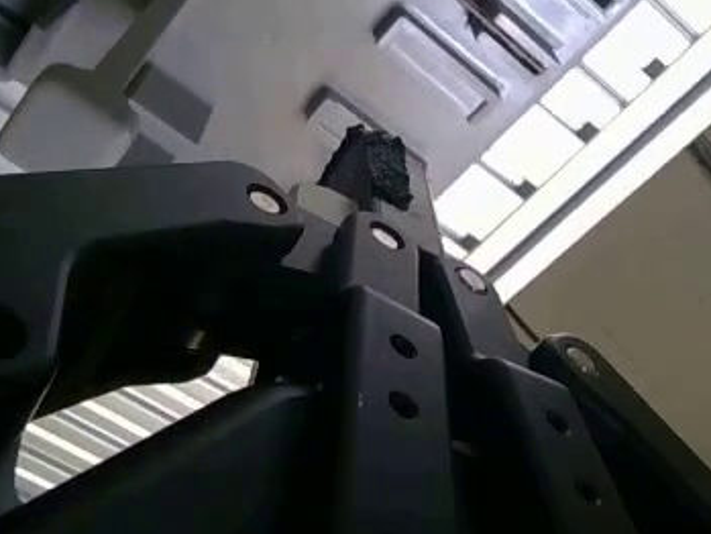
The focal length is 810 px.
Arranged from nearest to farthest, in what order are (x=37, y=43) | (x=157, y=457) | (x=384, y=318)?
(x=157, y=457) < (x=384, y=318) < (x=37, y=43)

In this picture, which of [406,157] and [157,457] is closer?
[157,457]

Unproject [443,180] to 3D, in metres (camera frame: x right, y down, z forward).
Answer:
(0.041, -0.040, 0.371)

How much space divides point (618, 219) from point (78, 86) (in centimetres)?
124.6

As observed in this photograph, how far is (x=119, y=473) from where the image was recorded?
6.9 centimetres

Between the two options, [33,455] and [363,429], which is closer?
[363,429]

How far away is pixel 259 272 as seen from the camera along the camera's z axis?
0.107 meters

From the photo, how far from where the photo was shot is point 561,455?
0.087 metres

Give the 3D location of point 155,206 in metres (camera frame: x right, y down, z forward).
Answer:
(-0.023, -0.007, 0.095)

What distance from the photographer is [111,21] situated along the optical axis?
0.332 meters

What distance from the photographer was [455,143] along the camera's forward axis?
359mm

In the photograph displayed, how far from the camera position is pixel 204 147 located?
36.5 cm

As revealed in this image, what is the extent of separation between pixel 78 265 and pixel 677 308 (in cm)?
150.6

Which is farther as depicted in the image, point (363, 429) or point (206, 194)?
point (206, 194)

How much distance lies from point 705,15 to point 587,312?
1179 mm

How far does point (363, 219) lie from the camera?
0.120m

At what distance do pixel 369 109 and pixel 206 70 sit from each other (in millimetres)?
72

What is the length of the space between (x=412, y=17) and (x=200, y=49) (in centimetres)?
9.1

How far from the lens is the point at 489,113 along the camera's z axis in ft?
1.136

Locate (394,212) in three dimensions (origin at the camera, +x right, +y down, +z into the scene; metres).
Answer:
(0.006, -0.009, 0.135)

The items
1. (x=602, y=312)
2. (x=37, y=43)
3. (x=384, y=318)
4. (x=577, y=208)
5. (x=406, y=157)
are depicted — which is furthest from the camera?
(x=602, y=312)

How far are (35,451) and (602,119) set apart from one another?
0.377 meters

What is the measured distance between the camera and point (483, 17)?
323 millimetres
